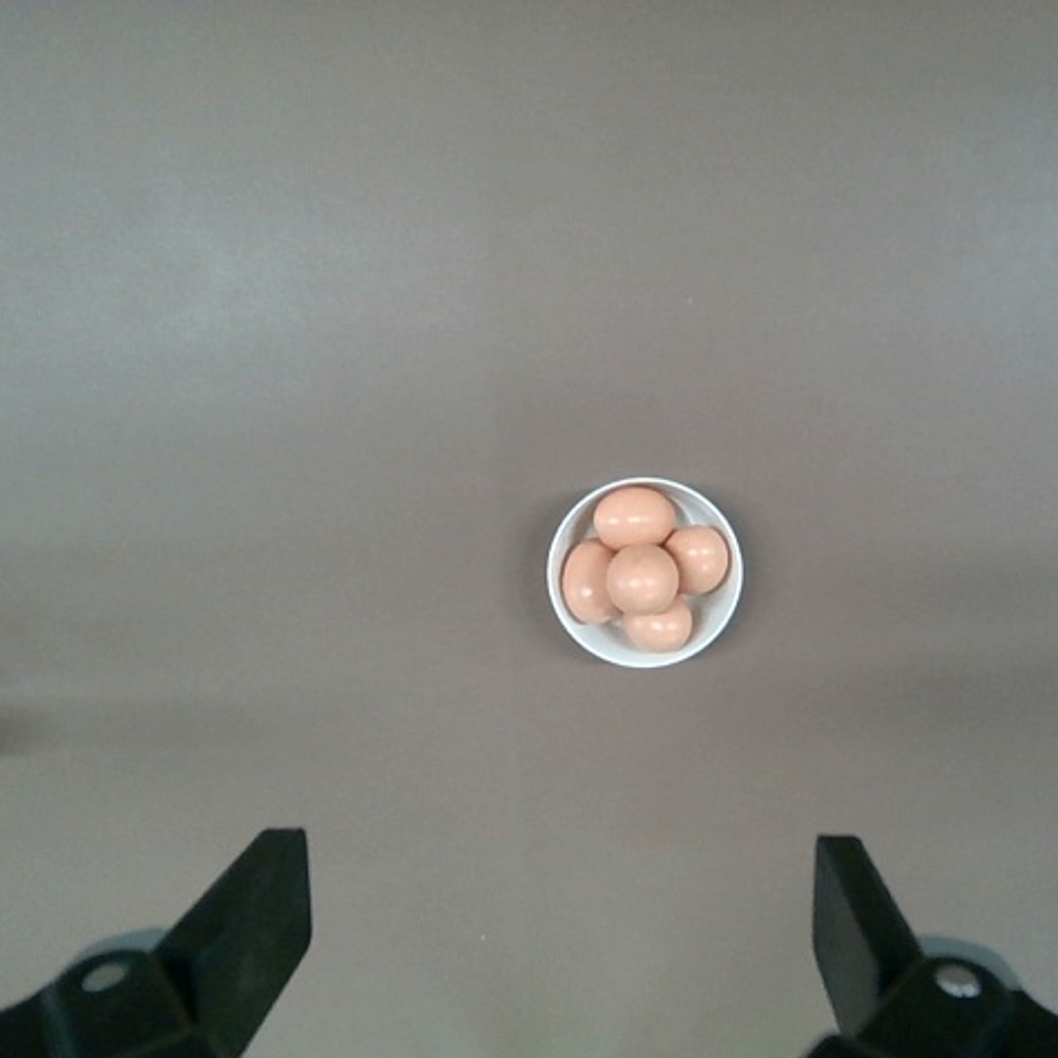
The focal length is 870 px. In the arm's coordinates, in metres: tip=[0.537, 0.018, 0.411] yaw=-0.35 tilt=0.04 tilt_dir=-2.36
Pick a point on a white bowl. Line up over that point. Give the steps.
White bowl: at (608, 641)
Going straight down, the gripper lands at: (613, 544)
Offset right in the picture ≈ -0.004 m
Offset up in the picture ≈ -0.064 m
Picture right, in the arm's axes = (cos(yaw), sin(yaw)) = (cos(-0.35), sin(-0.35)) = (0.939, -0.343)
Picture up, in the arm's axes = (-sin(yaw), cos(yaw)) = (0.343, 0.939)
Move = offset right × picture right + offset up × picture up = -0.004 × (0.939, -0.343) + (-0.064) × (0.343, 0.939) = (-0.026, -0.059) m
Target = tip + move = (0.537, 0.018) + (-0.026, -0.059) = (0.511, -0.041) m
Distance to move = √((-0.026)² + (-0.059)²) = 0.064 m
Already lined up (within 0.02 m)? 0.064 ≥ 0.02, so no
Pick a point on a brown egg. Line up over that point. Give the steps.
Brown egg: at (643, 579)
Going straight down, the gripper lands at: (613, 544)
Offset right in the picture ≈ 0.018 m
Offset up in the picture ≈ -0.017 m
Picture right, in the arm's axes = (cos(yaw), sin(yaw)) = (cos(-0.35), sin(-0.35)) = (0.939, -0.343)
Picture up, in the arm's axes = (-sin(yaw), cos(yaw)) = (0.343, 0.939)
Move = offset right × picture right + offset up × picture up = 0.018 × (0.939, -0.343) + (-0.017) × (0.343, 0.939) = (0.011, -0.022) m
Target = tip + move = (0.537, 0.018) + (0.011, -0.022) = (0.548, -0.004) m
Distance to move = √(0.011² + (-0.022)²) = 0.025 m
Already lined up (within 0.02 m)? 0.025 ≥ 0.02, so no
